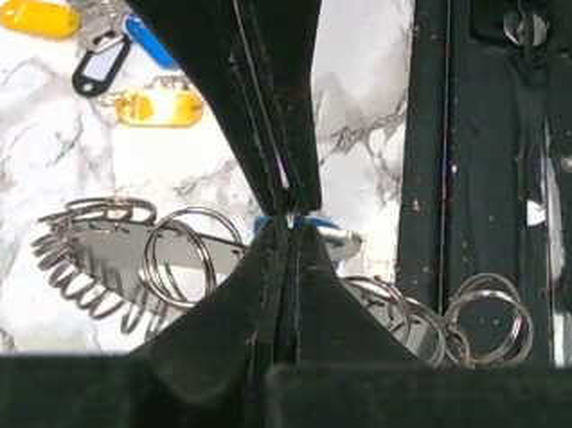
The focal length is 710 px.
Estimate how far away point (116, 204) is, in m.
0.381
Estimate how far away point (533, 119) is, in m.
0.451
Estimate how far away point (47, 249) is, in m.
0.368
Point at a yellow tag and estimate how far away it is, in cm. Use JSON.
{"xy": [26, 17], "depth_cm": 42.1}
